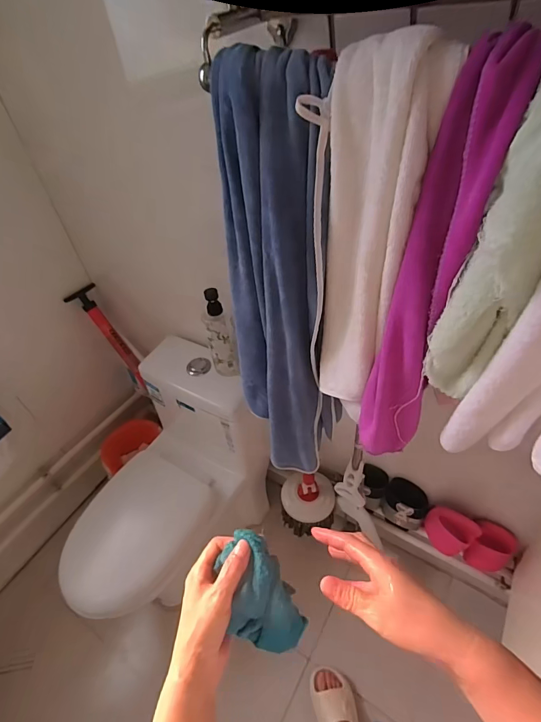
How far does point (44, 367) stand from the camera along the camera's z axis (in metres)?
1.366

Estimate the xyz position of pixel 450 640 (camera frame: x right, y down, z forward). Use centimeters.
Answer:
(14.2, 22.0, 30.4)

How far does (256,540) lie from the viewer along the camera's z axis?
1.307ft

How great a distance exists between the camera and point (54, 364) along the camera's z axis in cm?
139.3

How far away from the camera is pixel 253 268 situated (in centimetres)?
54.9

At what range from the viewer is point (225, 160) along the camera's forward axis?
1.537ft

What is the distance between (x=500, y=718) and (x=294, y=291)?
0.464 metres

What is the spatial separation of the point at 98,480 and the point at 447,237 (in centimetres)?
161.3

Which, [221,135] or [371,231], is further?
[221,135]

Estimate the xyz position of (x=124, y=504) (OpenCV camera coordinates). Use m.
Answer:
(-0.430, 0.421, 1.137)

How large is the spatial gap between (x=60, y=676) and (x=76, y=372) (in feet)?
3.370

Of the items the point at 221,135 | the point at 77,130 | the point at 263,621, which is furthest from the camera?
the point at 77,130

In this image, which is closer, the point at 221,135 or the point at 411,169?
the point at 411,169

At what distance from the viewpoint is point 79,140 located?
49.91 inches

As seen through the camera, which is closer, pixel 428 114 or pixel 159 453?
pixel 428 114

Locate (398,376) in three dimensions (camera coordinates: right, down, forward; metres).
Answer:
(0.154, 0.018, 0.465)

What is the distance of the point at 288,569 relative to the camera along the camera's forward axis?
1447 mm

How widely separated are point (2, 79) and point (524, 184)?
133.8 centimetres

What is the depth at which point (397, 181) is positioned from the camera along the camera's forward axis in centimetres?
35.2

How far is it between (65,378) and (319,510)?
3.351 ft

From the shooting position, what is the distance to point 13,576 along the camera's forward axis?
141.9 cm

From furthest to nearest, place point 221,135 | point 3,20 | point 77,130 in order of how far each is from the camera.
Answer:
point 77,130 > point 3,20 > point 221,135

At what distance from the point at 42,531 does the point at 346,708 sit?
119.3cm
